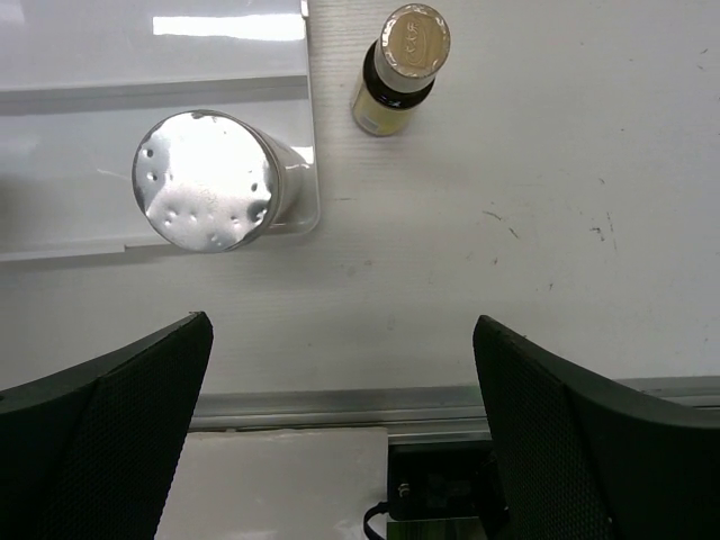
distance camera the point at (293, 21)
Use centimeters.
30.0 centimeters.
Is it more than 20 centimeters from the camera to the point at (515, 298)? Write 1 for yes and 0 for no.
1
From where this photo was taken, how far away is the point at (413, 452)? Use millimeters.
377 millimeters or so.
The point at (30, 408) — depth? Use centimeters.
About 7.1 centimeters.
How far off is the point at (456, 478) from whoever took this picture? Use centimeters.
It's 38.3 centimeters away.
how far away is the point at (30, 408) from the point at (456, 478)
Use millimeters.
375 millimeters or so.
